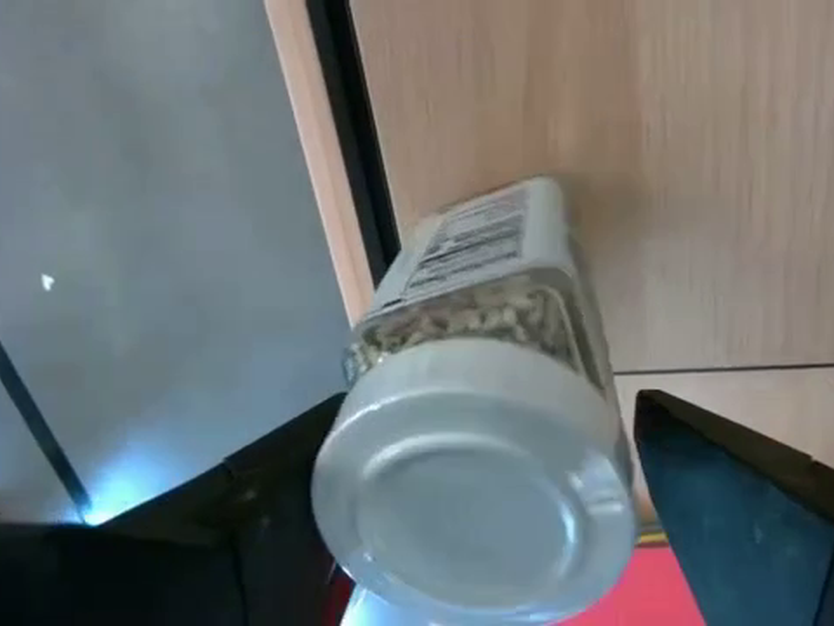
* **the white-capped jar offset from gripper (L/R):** Left by 0.7 cm.
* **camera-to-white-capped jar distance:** 6.9 cm.
